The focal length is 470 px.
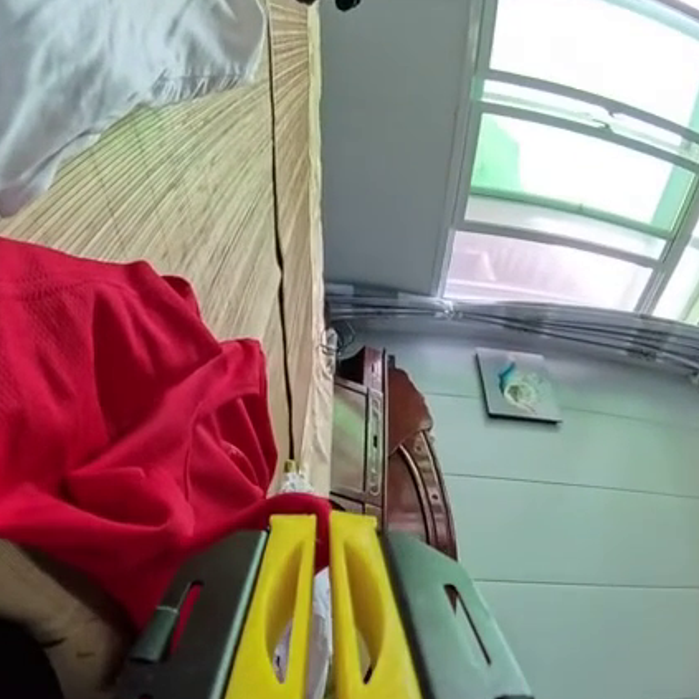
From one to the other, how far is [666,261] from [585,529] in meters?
1.76

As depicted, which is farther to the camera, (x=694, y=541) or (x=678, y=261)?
(x=678, y=261)

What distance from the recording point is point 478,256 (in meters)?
2.81

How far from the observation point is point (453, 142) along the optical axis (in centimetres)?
230.0

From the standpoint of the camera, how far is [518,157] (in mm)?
2419

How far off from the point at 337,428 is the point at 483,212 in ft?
4.91

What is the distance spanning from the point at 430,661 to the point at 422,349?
2.85 m

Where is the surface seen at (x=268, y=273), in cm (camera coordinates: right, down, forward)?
(-13.6, -13.4, 81.6)

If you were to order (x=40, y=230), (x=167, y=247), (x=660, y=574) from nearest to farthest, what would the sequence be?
(x=40, y=230) → (x=167, y=247) → (x=660, y=574)

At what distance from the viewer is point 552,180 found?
2483mm

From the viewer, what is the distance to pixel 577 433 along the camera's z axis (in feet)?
8.10

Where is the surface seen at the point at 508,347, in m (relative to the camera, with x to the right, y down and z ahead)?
(0.996, -0.049, 2.934)

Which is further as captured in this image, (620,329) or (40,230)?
(620,329)

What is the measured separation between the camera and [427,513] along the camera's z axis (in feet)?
6.47

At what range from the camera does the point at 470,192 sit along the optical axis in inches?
100.50

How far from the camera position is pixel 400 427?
2322 mm

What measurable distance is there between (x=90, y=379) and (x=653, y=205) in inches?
122.26

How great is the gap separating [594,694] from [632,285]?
7.934 feet

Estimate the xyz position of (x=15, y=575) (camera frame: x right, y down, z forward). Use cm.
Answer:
(-15.9, 9.3, 16.5)

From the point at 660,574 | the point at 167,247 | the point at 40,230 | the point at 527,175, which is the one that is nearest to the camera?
the point at 40,230

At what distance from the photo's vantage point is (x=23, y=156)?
13.7 cm

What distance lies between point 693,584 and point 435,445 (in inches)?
61.08

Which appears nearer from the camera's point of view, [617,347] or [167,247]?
[167,247]
